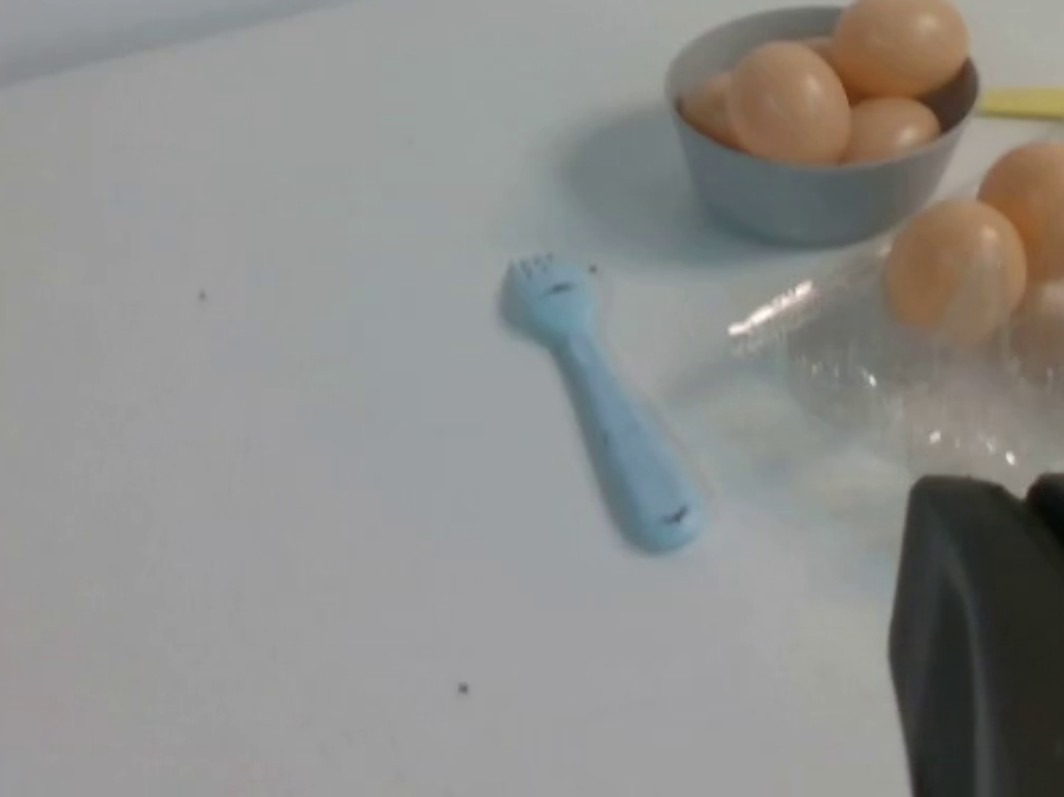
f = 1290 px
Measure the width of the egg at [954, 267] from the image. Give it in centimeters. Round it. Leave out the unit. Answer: 4
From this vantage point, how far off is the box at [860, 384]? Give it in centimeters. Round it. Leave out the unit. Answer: 44
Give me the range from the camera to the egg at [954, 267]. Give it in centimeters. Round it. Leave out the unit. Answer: 41
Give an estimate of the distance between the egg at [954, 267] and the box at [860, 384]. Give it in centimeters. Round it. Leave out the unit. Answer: 6
